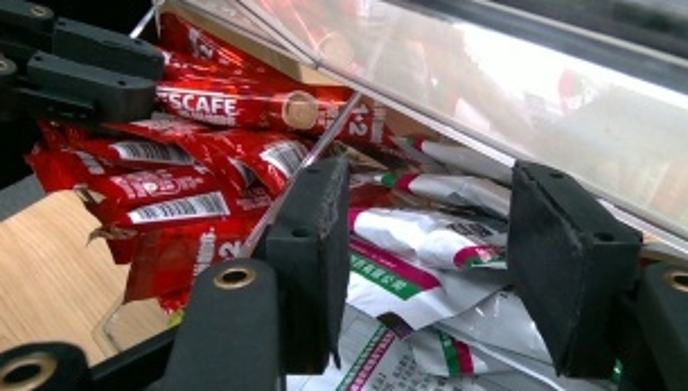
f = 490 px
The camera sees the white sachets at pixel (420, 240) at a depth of 14.1 centimetres.
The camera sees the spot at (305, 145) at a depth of 19.2 centimetres.
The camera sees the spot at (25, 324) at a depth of 42.1 centimetres.
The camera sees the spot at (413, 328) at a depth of 12.2 centimetres.
